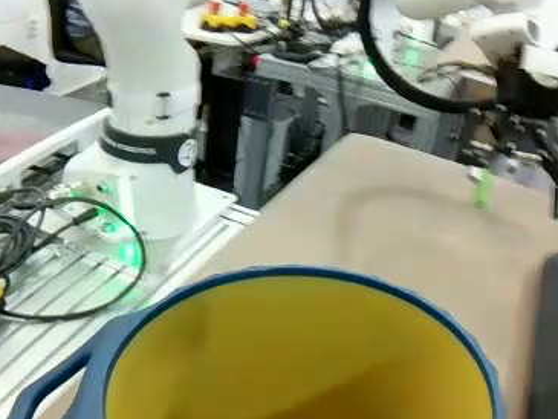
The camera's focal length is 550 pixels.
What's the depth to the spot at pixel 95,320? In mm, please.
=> 583 millimetres
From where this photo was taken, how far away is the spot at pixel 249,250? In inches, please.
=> 20 inches
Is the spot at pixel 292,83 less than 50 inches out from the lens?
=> No
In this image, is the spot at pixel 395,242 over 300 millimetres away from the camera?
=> Yes
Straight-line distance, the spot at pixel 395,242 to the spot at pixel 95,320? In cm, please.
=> 33 centimetres
